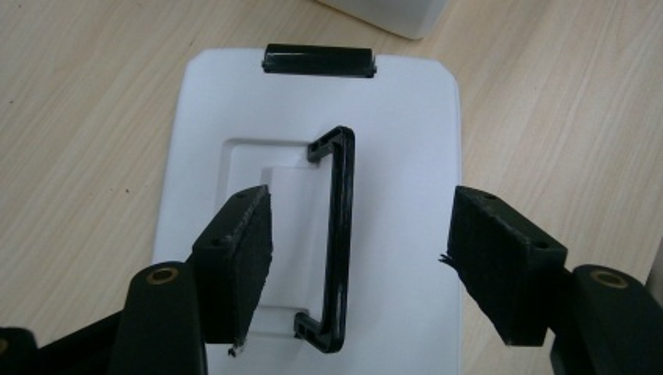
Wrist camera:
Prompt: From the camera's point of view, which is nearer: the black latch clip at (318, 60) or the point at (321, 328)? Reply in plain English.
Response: the point at (321, 328)

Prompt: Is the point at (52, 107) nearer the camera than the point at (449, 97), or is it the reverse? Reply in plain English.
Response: Going with the point at (449, 97).

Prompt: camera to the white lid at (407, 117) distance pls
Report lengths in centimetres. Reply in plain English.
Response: Around 20.2 centimetres.

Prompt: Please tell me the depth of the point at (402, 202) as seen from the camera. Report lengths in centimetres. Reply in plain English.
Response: Somewhere near 19.3 centimetres.

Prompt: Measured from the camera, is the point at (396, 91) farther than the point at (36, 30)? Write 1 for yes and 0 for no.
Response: 0

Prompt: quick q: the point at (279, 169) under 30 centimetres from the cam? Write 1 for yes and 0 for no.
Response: 1

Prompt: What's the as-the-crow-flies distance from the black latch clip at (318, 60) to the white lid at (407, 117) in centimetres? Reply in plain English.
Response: ~6.5 centimetres

